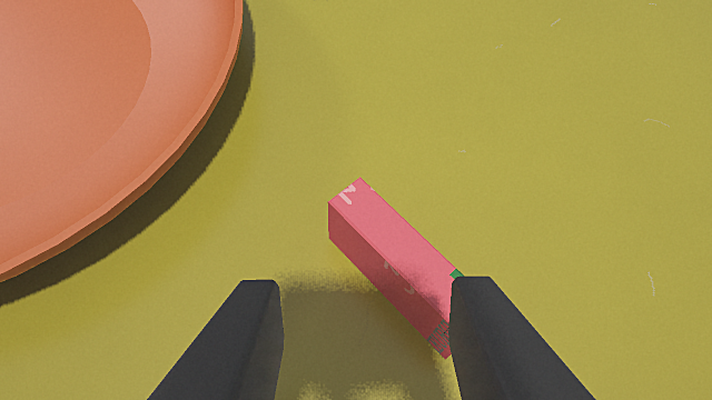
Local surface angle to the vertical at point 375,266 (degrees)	0 deg
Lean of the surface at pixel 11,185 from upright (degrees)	90 deg
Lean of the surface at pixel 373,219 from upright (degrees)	90 deg
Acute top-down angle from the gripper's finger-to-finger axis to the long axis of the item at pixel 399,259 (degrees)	48 deg
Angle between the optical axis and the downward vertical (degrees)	28 deg
